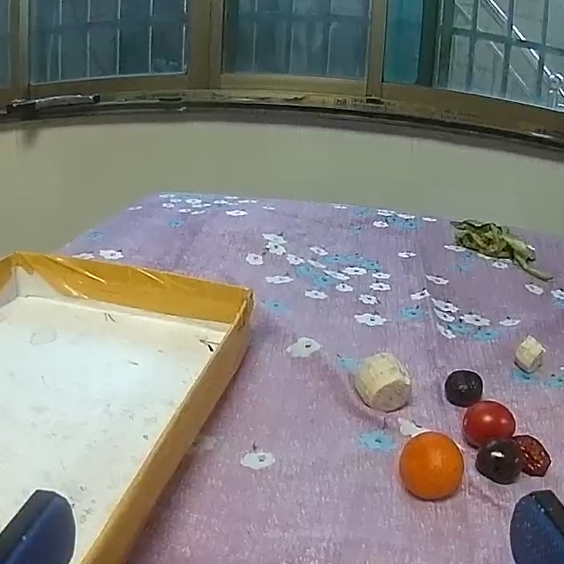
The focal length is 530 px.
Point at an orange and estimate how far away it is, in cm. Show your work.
Location: (429, 460)
Opposite edges: (431, 431), (431, 500)
Apparent size = 500 − 431 = 69 px
Actual size ≈ 3.6 cm
Depth = focal length × actual size / apparent size = 530 × 3.6 / 69 = 27.7 cm
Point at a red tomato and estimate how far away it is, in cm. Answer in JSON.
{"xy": [487, 422], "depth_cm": 29.2}
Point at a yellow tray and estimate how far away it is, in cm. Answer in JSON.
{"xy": [77, 379], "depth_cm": 33.7}
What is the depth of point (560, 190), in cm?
126.4
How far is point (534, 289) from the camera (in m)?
0.53
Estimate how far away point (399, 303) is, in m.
0.48
